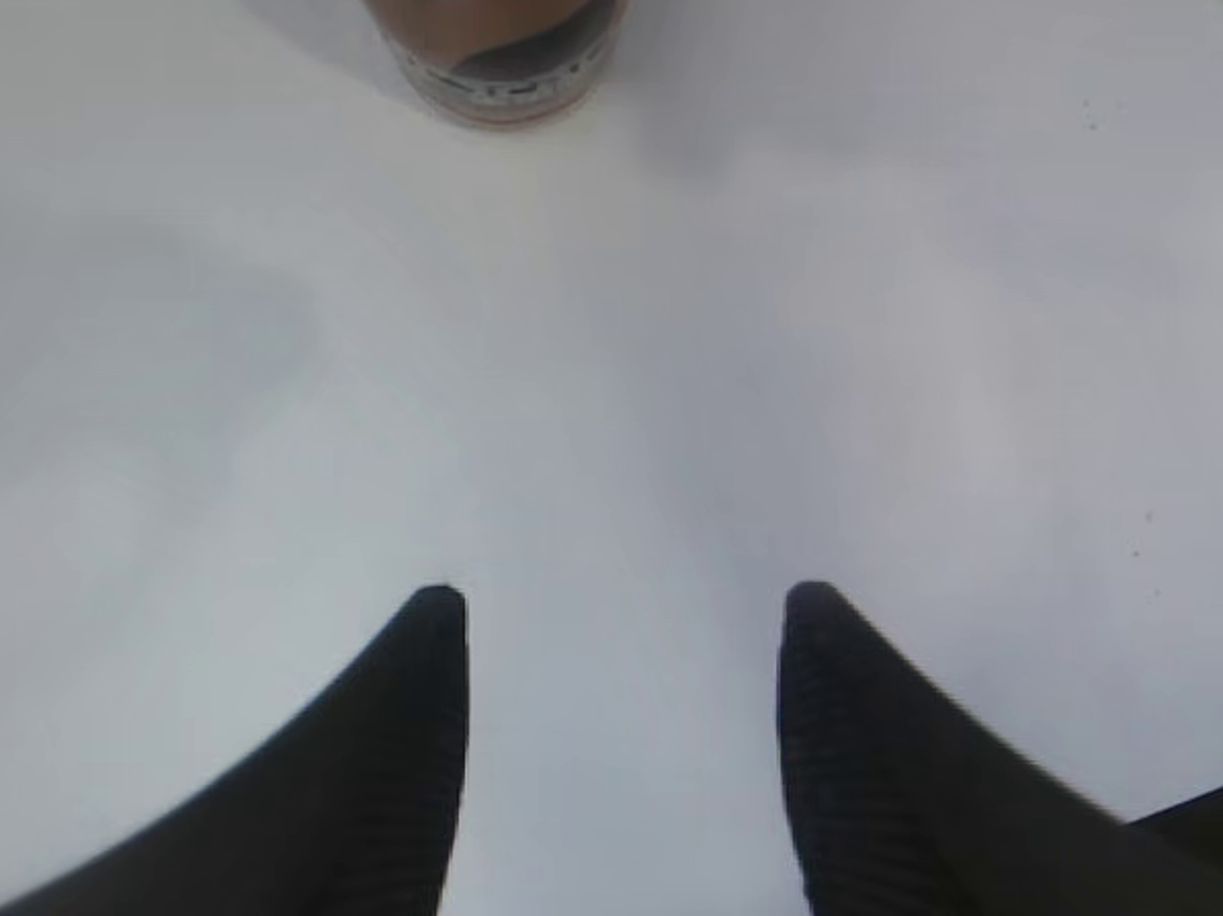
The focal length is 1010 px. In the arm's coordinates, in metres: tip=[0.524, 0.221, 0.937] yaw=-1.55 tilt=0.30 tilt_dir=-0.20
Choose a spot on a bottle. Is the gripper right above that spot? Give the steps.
Bottle: at (496, 23)
Going straight down, the gripper lands at: (579, 456)
Gap right in the picture ~ -0.019 m
Gap up in the picture ~ 0.093 m
Picture right, in the arm's axes = (cos(yaw), sin(yaw)) = (cos(-1.55), sin(-1.55)) = (0.021, -1.000)
Picture up, in the arm's axes = (-sin(yaw), cos(yaw)) = (1.000, 0.021)
Move = gap right * picture right + gap up * picture up = -0.019 * (0.021, -1.000) + 0.093 * (1.000, 0.021) = (0.093, 0.021) m
Goal = tip + move = (0.524, 0.221) + (0.093, 0.021) = (0.617, 0.242) m
Length of the move = sqrt(0.093**2 + 0.021**2) = 0.095 m
Lined up (within 0.02 m)? 0.095 >= 0.02, so no
